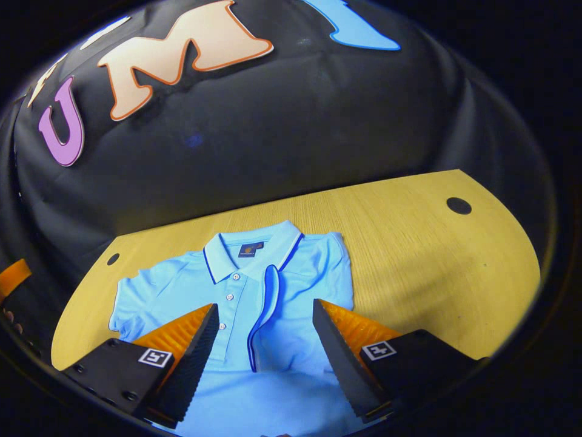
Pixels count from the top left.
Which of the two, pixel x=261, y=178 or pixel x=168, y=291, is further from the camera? pixel x=261, y=178
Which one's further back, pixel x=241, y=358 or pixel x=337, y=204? pixel x=337, y=204
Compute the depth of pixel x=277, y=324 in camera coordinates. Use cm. 17.9 cm
